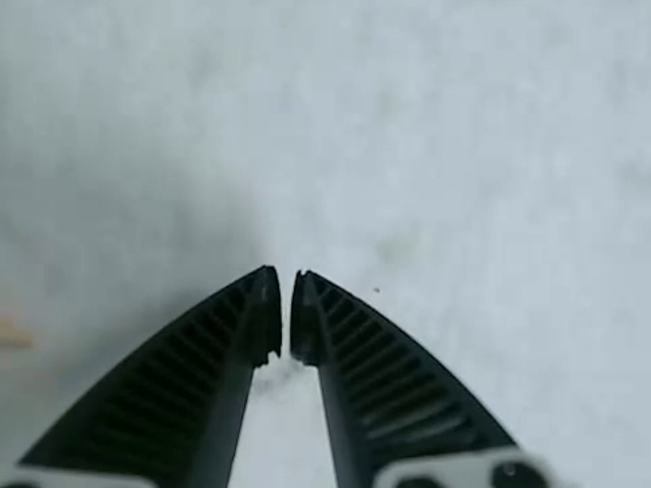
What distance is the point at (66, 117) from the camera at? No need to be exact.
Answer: 121 mm.
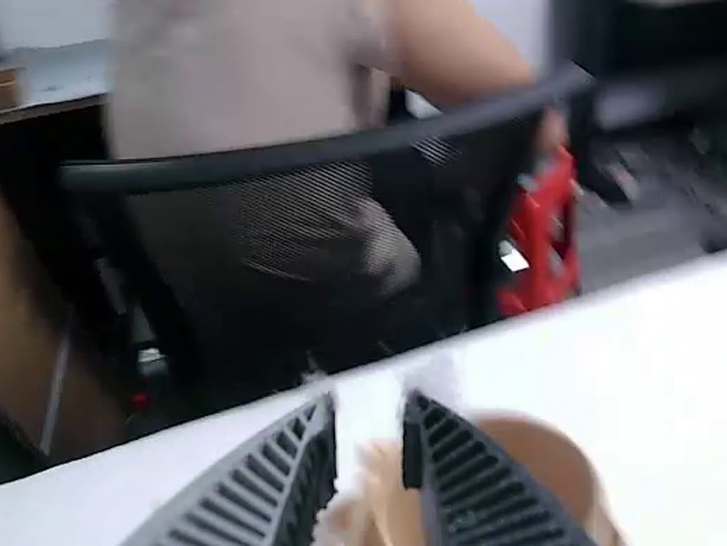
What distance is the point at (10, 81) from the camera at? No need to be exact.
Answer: 1435 mm.
